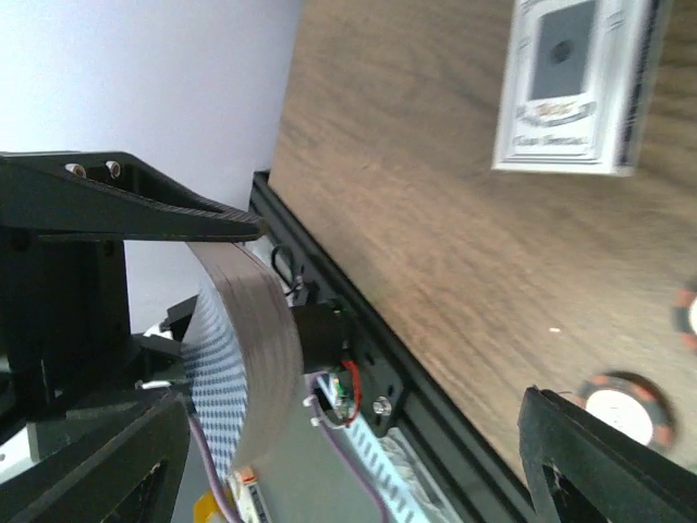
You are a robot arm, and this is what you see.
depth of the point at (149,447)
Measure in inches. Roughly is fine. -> 3 inches or so.
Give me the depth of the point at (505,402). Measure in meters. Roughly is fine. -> Close to 0.26 meters.
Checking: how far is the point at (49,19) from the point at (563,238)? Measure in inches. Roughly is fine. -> Best guess: 20 inches.
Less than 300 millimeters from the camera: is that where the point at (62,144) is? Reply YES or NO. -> NO
